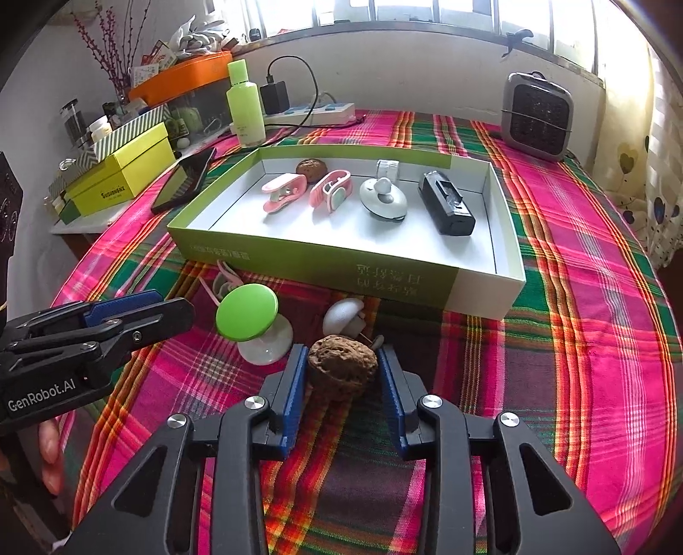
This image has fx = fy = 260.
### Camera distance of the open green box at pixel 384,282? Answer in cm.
13.7 centimetres.

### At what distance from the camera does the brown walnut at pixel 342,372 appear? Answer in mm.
102 millimetres.

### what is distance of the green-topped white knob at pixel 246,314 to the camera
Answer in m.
0.119 metres.

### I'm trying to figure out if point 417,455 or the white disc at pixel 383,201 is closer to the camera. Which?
Point 417,455.

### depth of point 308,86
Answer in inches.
19.8 inches.

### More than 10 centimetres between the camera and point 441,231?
Yes.

